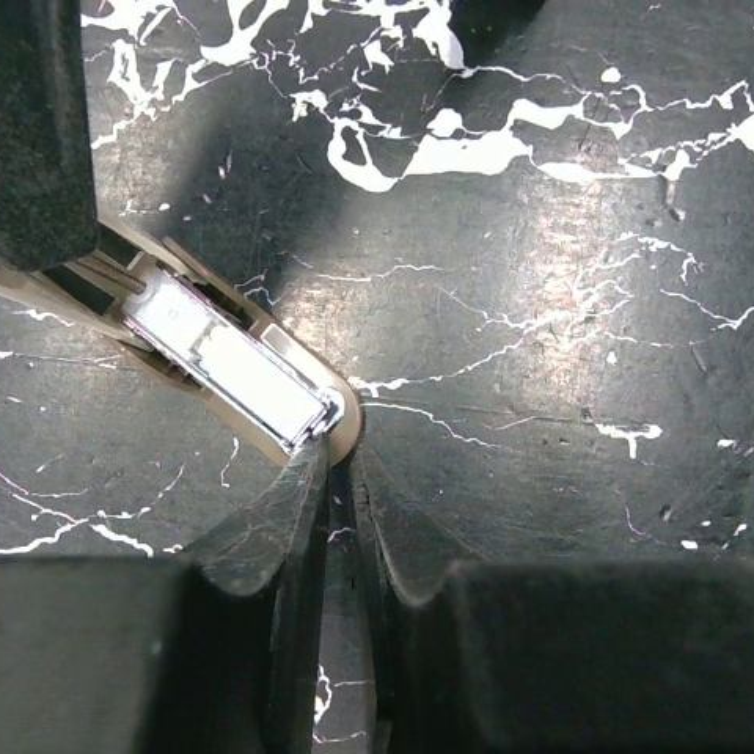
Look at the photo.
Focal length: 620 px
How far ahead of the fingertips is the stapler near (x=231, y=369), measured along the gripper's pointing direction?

1.1 centimeters

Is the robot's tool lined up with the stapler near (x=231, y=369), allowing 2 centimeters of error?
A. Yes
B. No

B

